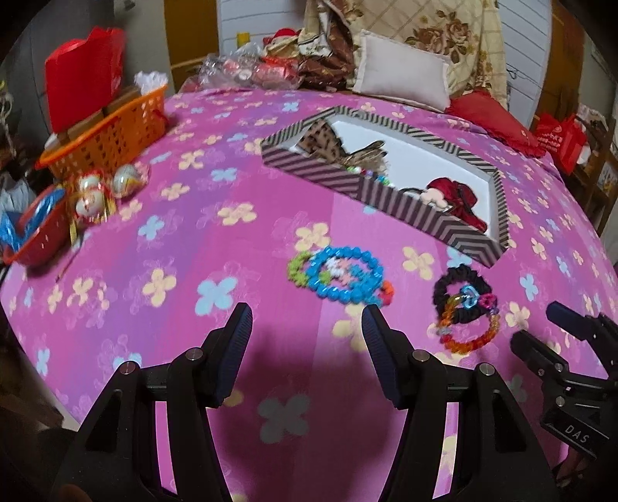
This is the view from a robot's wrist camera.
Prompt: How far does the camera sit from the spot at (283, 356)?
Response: The depth is 16.0 cm.

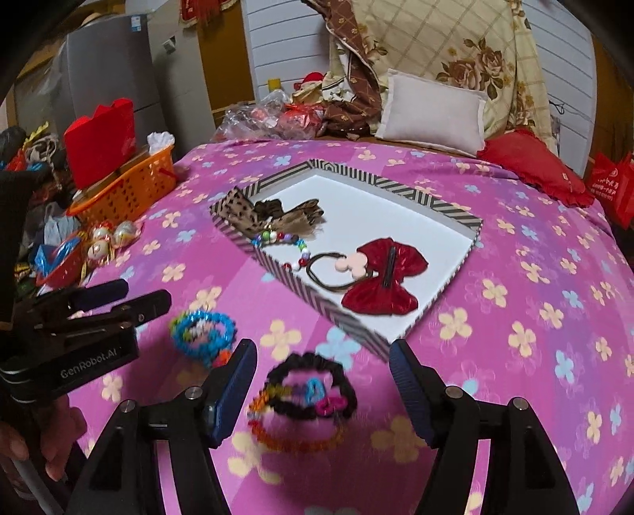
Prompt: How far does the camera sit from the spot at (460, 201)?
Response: The depth is 36.4 cm.

